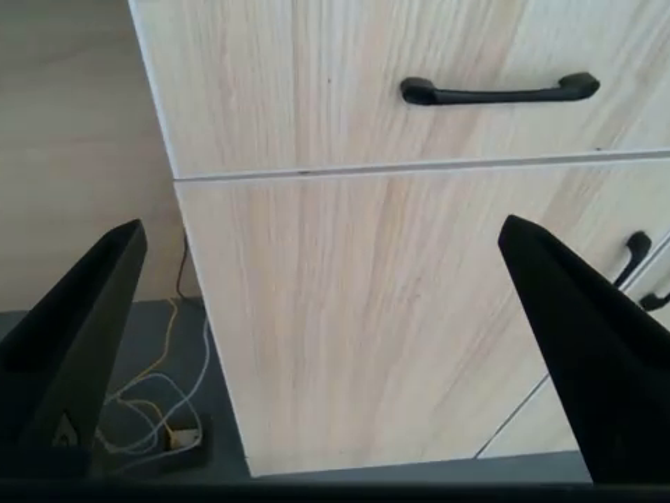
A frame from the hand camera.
Input: How much is the distance from the drawer fronts at (x=448, y=280) to the point at (x=392, y=126)?
A. 0.780 m
B. 0.417 m
C. 0.223 m
Output: C. 0.223 m
Input: Would you say the drawer fronts at (x=448, y=280) sits under 0.3 m away from the camera?
A. Yes
B. No
Output: B. No
Input: What is the depth value of the point at (x=370, y=35)?
A. 0.026 m
B. 0.279 m
C. 0.127 m
D. 0.058 m
Output: B. 0.279 m
Input: Tell me: the point at (x=145, y=155) or the point at (x=511, y=152), which is nearer the camera?
A. the point at (x=511, y=152)
B. the point at (x=145, y=155)
Output: A. the point at (x=511, y=152)
Input: Judge whether the point at (x=392, y=126) lies more than 0.5 m away from the camera.
A. Yes
B. No
Output: B. No
Input: What's the camera's distance to the point at (x=108, y=24)?
A. 1.221 m
B. 0.647 m
C. 0.343 m
D. 0.182 m
Output: B. 0.647 m
Input: depth of the point at (x=119, y=438)
A. 4.601 m
B. 10.067 m
C. 0.961 m
D. 2.103 m
Output: C. 0.961 m
Input: The point at (x=401, y=242) — depth?
A. 0.439 m
B. 1.783 m
C. 0.885 m
D. 0.218 m
Output: A. 0.439 m
